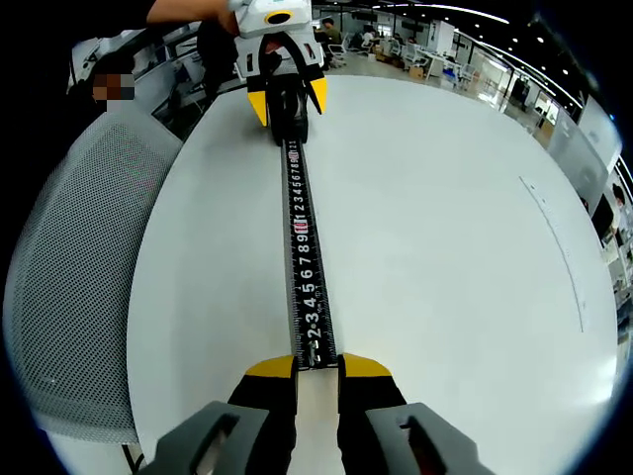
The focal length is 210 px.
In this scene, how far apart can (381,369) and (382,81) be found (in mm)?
538

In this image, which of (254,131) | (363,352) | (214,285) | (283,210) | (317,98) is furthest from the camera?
(254,131)

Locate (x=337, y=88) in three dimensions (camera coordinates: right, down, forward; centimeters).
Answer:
(3.6, -32.1, 32.0)

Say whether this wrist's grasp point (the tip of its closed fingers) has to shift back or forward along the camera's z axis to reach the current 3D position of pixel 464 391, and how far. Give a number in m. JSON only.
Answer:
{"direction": "back", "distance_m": 0.022}

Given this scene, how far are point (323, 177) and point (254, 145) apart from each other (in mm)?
110

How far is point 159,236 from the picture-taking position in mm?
175

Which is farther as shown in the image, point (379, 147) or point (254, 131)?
point (254, 131)

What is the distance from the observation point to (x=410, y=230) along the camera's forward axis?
0.546 feet

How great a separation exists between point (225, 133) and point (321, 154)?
170 millimetres

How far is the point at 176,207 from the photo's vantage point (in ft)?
0.628

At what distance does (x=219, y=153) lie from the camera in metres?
0.230

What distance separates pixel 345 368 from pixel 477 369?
0.119 m

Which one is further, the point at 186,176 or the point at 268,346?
the point at 186,176

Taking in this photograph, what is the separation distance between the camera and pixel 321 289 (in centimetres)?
13.9

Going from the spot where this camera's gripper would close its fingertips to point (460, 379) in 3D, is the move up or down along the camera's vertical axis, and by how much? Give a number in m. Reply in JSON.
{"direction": "down", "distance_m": 0.034}

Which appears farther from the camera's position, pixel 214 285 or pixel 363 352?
pixel 214 285

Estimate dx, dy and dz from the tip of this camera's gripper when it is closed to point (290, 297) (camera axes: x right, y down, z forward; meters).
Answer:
(-0.025, -0.029, 0.019)

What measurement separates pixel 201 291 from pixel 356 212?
0.479 ft

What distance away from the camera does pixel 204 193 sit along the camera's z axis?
0.646 feet

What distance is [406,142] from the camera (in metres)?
0.226

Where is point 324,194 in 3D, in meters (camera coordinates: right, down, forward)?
(0.005, -0.052, 0.186)

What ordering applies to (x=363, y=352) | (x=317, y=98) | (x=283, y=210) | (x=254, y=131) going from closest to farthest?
(x=363, y=352)
(x=283, y=210)
(x=317, y=98)
(x=254, y=131)

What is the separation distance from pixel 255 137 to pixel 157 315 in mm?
240

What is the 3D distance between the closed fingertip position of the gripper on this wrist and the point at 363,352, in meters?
0.026

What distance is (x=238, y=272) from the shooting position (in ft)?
0.506

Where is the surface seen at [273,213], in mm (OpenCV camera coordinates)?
(-41, -34, 179)

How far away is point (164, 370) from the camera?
0.116 meters
